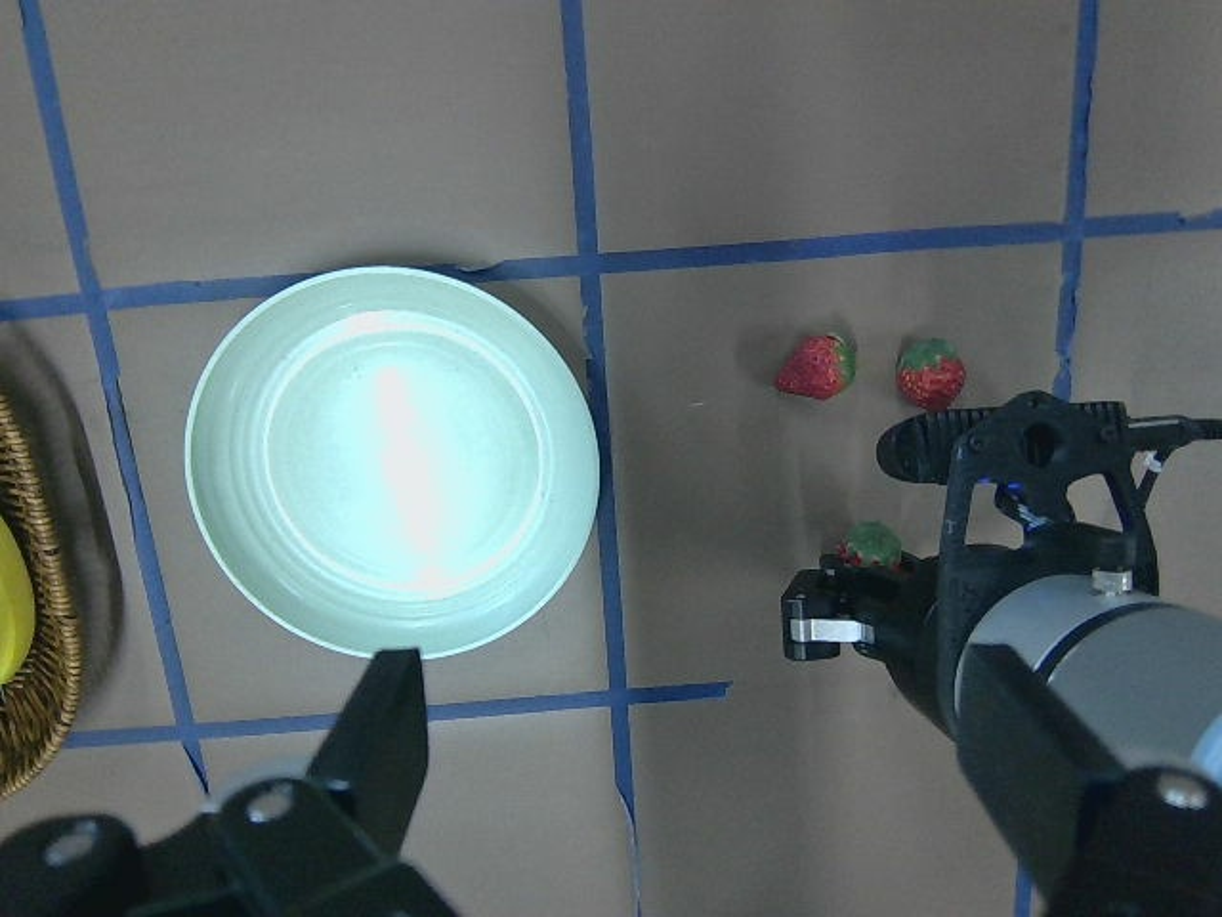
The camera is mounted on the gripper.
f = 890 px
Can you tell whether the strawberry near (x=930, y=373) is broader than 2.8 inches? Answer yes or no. no
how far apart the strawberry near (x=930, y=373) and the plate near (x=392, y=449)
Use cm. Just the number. 26.5
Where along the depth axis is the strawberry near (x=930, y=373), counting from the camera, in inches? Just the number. 16.8
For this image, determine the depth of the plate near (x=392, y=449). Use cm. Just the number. 44.5
